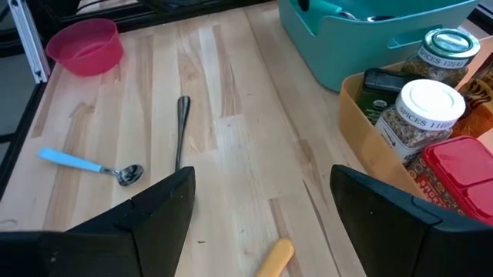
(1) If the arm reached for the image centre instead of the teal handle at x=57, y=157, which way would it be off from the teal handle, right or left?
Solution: right
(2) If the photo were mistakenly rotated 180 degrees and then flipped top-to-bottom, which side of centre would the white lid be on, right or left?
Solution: left
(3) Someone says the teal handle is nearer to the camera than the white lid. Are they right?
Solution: no
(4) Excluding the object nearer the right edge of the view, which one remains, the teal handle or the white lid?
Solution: the teal handle
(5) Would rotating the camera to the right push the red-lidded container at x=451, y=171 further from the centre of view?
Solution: no
